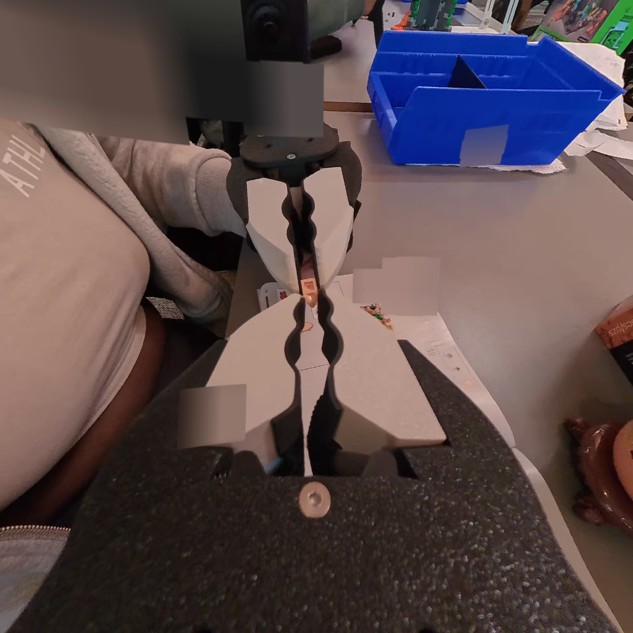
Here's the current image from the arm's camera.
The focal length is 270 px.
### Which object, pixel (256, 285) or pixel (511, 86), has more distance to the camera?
Pixel (511, 86).

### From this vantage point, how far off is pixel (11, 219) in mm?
159 millimetres.

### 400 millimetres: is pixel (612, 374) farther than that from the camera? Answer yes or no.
No.

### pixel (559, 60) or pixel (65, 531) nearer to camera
Pixel (65, 531).

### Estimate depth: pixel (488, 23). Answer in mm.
839 millimetres.

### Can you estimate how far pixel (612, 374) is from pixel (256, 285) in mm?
353 millimetres.

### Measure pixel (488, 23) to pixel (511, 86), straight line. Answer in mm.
627 millimetres.

